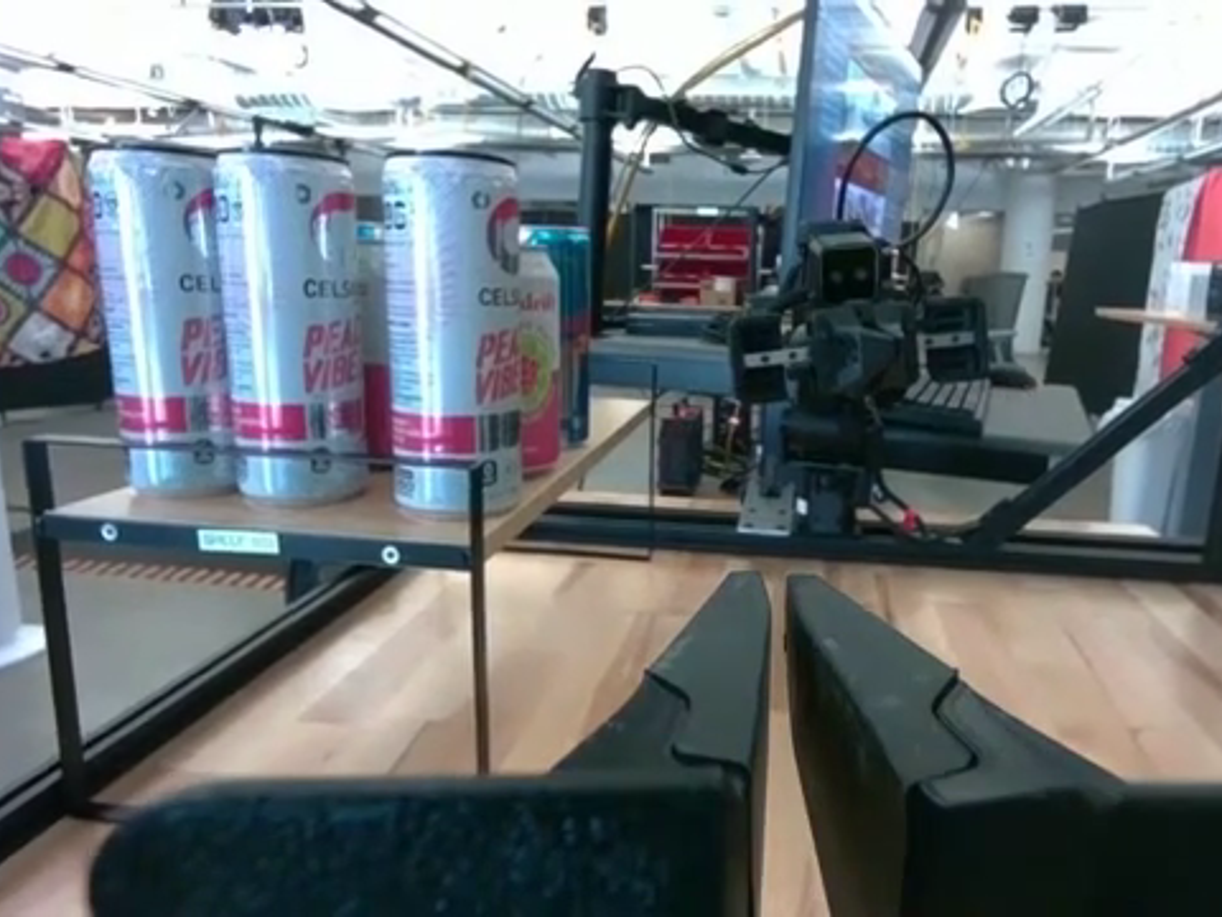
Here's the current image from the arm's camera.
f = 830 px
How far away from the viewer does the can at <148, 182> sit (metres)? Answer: 0.345
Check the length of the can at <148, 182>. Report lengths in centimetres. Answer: 15.1
